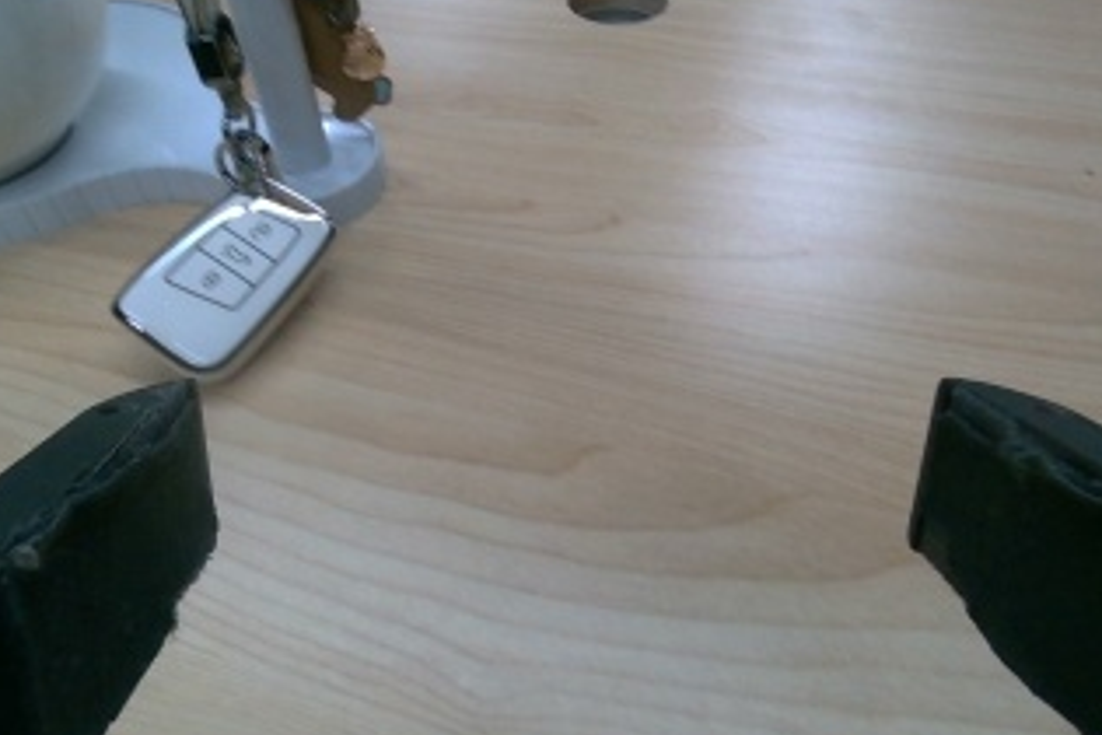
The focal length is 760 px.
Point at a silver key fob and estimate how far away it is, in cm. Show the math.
Location: (218, 288)
Opposite edges: (159, 349), (305, 203)
Apparent size = sqrt((305 - 159)^2 + (349 - 203)^2) = 206 px
Actual size: about 6.4 cm
Depth = focal length * actual size / apparent size = 760 * 6.4 / 206 = 23.6 cm
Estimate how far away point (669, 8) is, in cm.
36.7
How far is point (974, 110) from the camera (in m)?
0.306
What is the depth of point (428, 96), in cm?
32.9
